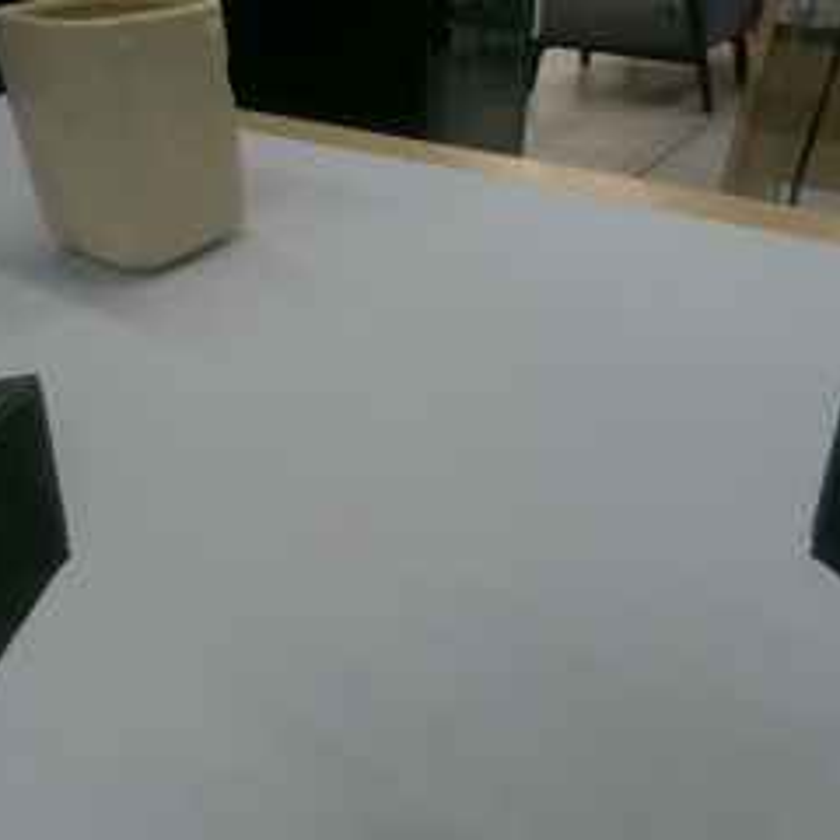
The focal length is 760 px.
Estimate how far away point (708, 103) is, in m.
3.128
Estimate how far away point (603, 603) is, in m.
0.196
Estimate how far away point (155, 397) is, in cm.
27.9
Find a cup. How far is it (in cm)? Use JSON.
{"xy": [110, 61], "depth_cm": 30.0}
